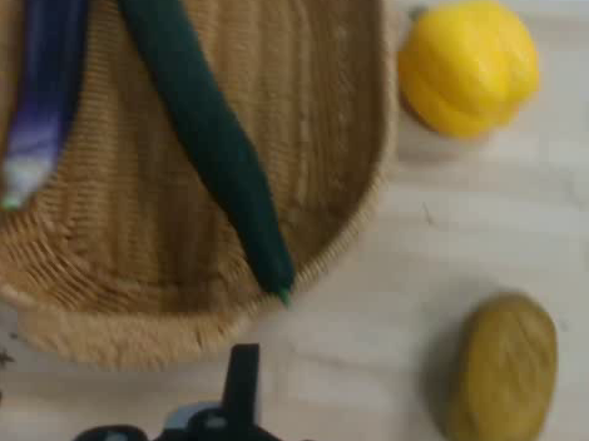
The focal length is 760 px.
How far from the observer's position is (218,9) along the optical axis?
527 millimetres

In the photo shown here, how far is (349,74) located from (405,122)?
51 millimetres

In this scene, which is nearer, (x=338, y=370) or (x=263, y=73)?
(x=338, y=370)

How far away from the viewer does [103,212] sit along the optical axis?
46.0 centimetres

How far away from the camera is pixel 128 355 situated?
1.208ft

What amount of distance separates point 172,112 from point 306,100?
0.101 m

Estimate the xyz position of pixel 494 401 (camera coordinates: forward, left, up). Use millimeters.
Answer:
(386, -102, -92)

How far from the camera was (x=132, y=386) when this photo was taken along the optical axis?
42.1 centimetres

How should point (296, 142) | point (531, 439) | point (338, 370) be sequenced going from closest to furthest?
1. point (531, 439)
2. point (338, 370)
3. point (296, 142)

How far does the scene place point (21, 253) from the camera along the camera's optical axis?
0.435 m

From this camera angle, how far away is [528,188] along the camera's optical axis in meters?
0.481

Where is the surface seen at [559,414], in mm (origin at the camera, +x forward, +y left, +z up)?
(422, -147, -108)

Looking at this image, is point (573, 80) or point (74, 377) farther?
point (573, 80)

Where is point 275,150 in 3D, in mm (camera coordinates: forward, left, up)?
(482, 12, 44)

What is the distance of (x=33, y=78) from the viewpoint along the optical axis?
46.0 cm

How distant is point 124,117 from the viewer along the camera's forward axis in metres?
0.489

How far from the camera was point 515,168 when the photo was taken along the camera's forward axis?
1.599 ft

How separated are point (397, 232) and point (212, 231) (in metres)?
0.114

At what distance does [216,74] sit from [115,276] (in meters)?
0.153

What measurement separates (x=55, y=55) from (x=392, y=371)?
0.912 feet

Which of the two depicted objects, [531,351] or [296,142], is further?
[296,142]

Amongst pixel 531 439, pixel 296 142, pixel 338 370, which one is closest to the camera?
pixel 531 439

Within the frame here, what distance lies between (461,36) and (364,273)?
15.0 centimetres
